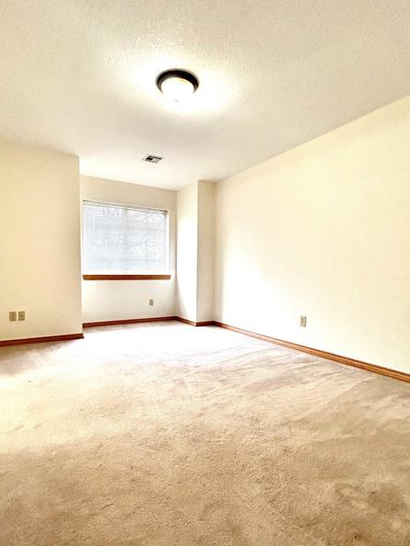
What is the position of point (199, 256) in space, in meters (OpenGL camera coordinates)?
(-0.10, 0.24, -4.69)

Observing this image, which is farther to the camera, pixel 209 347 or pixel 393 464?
pixel 209 347

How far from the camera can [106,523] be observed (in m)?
0.95

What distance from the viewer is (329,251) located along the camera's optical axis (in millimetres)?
3101

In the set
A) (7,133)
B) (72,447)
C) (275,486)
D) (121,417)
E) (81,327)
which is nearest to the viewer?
(275,486)

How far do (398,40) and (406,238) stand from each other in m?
1.37

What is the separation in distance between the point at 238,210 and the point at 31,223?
2.78m

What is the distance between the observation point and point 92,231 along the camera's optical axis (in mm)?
4520

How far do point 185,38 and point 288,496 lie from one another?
251 centimetres

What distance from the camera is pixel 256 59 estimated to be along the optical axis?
6.79 ft

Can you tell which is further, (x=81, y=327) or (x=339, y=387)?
(x=81, y=327)

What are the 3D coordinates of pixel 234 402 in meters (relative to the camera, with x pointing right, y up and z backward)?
(0.20, -0.90, -1.94)

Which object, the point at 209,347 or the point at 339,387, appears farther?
the point at 209,347

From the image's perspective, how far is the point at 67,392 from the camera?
2037 millimetres

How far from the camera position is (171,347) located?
3327 millimetres

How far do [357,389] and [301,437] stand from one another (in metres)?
0.93

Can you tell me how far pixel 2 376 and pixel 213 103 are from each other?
295cm

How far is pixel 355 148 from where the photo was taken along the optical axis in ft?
9.54

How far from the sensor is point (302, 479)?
122 centimetres

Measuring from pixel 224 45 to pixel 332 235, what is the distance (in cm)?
197

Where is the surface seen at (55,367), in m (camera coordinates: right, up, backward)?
(-1.39, -0.89, -2.56)

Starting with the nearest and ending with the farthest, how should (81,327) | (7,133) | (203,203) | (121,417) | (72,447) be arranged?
(72,447), (121,417), (7,133), (81,327), (203,203)

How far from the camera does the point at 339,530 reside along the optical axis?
3.18ft
